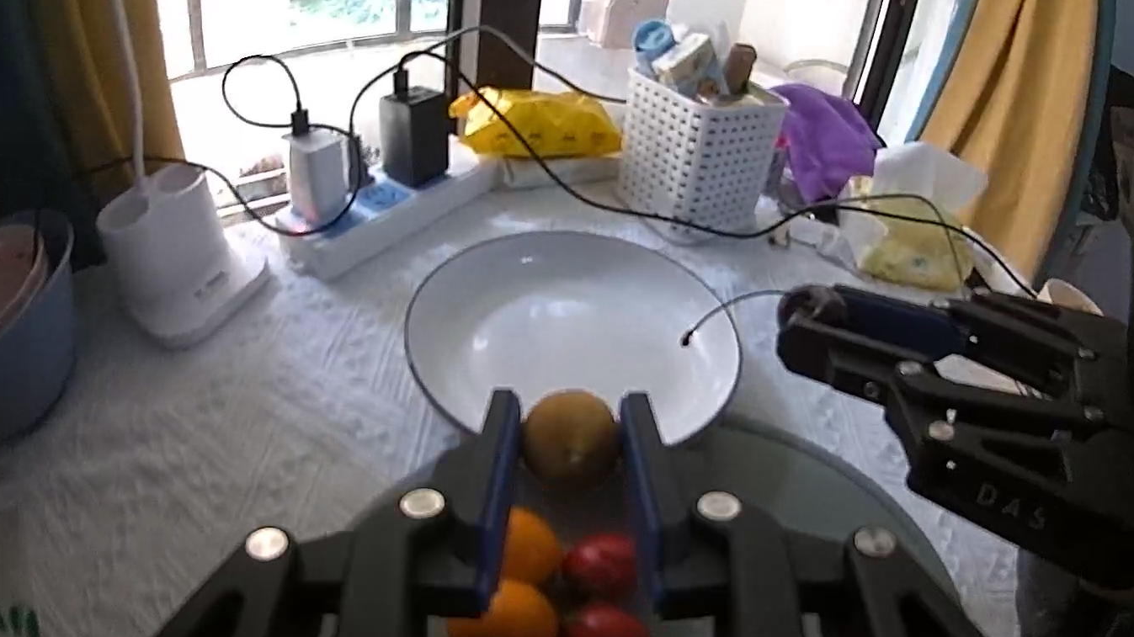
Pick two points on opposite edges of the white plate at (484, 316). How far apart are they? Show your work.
Real span: about 17.7 cm
Opposite edges: (404, 323), (740, 345)
Span in the image = sqrt((740 - 404)^2 + (345 - 323)^2) = 337 px
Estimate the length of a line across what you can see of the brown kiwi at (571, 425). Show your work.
Real span: about 2.1 cm
Opposite edges: (571, 390), (571, 484)
Span in the image = 484 - 390 = 94 px
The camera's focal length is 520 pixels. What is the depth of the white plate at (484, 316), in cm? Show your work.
Depth = focal length * real span / span in the image = 520 * 17.7 / 337 = 27.3 cm
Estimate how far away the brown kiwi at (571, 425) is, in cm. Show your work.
Depth = focal length * real span / span in the image = 520 * 2.1 / 94 = 11.6 cm
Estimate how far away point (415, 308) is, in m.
0.264
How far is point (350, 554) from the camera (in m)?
0.065
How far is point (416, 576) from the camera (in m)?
0.066
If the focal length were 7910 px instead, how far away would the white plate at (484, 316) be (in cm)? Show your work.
Depth = focal length * real span / span in the image = 7910 * 17.7 / 337 = 415.5 cm
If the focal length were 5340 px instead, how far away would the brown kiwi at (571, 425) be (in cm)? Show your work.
Depth = focal length * real span / span in the image = 5340 * 2.1 / 94 = 119.3 cm
